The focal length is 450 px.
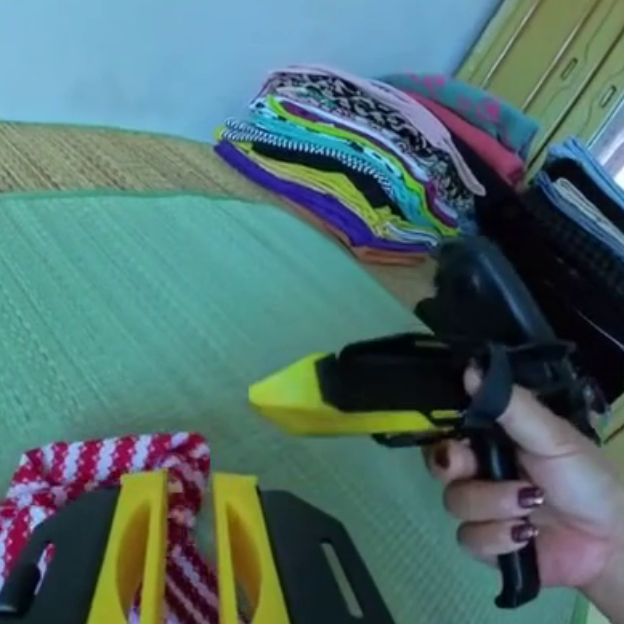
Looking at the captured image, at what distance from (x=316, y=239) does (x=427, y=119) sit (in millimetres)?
274

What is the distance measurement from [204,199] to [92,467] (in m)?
0.531

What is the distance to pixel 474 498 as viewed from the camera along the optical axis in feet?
0.624

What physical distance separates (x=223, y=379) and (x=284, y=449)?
7.8 centimetres

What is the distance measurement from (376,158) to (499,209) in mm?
487

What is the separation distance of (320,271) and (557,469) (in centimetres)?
50.5

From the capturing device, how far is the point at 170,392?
32.1 centimetres

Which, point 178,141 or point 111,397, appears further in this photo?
point 178,141

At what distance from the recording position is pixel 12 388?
0.811 ft

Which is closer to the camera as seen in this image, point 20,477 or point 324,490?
point 20,477

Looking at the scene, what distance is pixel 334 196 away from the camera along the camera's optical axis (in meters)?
0.807

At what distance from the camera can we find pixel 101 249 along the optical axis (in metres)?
0.432

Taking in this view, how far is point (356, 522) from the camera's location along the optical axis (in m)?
0.314

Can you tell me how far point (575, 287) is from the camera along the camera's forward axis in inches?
39.27

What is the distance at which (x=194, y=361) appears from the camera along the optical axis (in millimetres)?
364

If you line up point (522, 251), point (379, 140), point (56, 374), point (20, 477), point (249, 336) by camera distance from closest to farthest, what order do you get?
point (20, 477)
point (56, 374)
point (249, 336)
point (379, 140)
point (522, 251)

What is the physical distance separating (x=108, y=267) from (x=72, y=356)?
138mm

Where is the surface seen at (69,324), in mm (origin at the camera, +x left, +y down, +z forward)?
(184, 0, 323)

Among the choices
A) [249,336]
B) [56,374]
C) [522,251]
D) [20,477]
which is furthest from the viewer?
[522,251]

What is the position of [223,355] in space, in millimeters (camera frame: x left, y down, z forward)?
(76, 36, 393)

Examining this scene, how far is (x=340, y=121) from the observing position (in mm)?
806

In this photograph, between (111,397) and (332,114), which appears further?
(332,114)

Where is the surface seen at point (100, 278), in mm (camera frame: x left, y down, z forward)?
(187, -40, 392)
